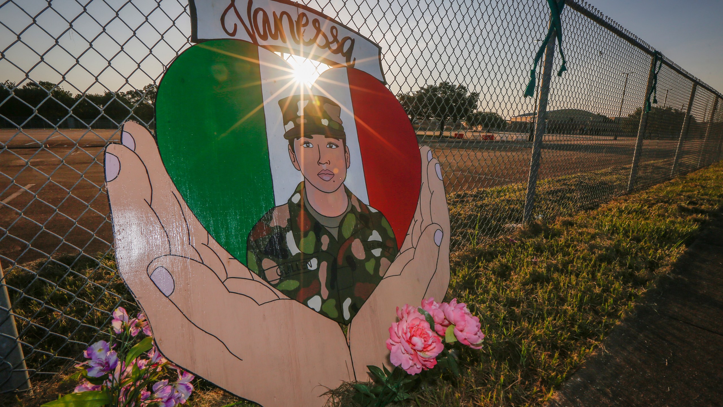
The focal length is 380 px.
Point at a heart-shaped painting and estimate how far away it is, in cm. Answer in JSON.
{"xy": [291, 168], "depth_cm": 114.6}
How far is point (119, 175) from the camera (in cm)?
93.2
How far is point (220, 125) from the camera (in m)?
1.05
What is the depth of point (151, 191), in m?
0.96
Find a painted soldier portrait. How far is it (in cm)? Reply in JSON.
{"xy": [278, 205], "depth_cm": 111.5}
